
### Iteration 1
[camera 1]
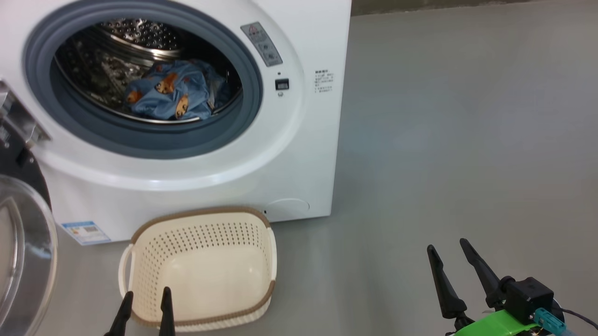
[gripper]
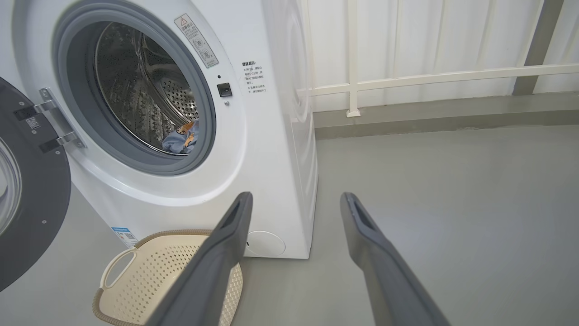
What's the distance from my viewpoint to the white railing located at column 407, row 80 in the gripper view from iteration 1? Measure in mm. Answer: In camera coordinates, the white railing located at column 407, row 80 in the gripper view from iteration 1 has a depth of 1010 millimeters.

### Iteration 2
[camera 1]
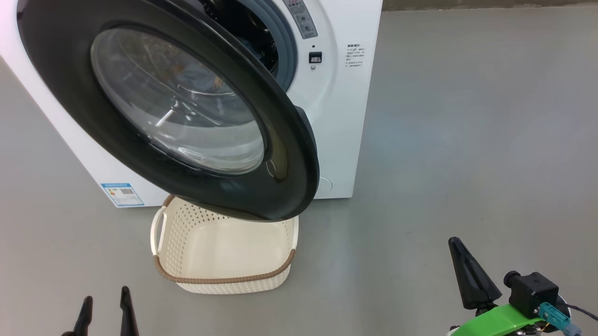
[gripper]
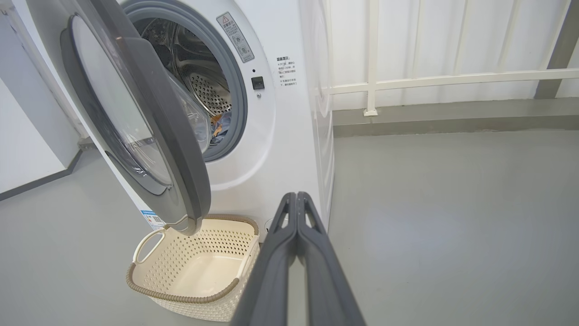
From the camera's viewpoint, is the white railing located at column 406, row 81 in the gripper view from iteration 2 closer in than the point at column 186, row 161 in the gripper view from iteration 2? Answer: no
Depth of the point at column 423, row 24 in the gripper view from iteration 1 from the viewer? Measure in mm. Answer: The distance between the lens and the point at column 423, row 24 in the gripper view from iteration 1 is 910 millimeters.
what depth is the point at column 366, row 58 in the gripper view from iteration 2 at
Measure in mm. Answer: The point at column 366, row 58 in the gripper view from iteration 2 lies at roughly 1030 millimeters from the camera.
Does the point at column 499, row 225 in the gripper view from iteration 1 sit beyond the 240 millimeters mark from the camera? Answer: yes
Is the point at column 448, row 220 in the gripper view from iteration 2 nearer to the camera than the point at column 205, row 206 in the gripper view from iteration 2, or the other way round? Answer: Comparing the point at column 205, row 206 in the gripper view from iteration 2 with the point at column 448, row 220 in the gripper view from iteration 2, the nearer to the camera is the point at column 205, row 206 in the gripper view from iteration 2.
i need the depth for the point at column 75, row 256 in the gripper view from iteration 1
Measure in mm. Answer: From the lens, the point at column 75, row 256 in the gripper view from iteration 1 is about 715 millimeters away.
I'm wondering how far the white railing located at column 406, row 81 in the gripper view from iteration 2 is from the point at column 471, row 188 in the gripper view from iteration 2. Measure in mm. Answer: A string stretched from the point at column 471, row 188 in the gripper view from iteration 2 to the white railing located at column 406, row 81 in the gripper view from iteration 2 would measure 574 millimeters.
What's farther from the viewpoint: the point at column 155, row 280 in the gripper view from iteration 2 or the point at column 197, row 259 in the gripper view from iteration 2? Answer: In terms of distance to the camera, between the point at column 155, row 280 in the gripper view from iteration 2 and the point at column 197, row 259 in the gripper view from iteration 2 the larger belongs to the point at column 197, row 259 in the gripper view from iteration 2.
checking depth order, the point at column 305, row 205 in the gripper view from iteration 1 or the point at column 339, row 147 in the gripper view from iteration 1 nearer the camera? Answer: Of the point at column 305, row 205 in the gripper view from iteration 1 and the point at column 339, row 147 in the gripper view from iteration 1, the one in front from the camera's view is the point at column 305, row 205 in the gripper view from iteration 1.
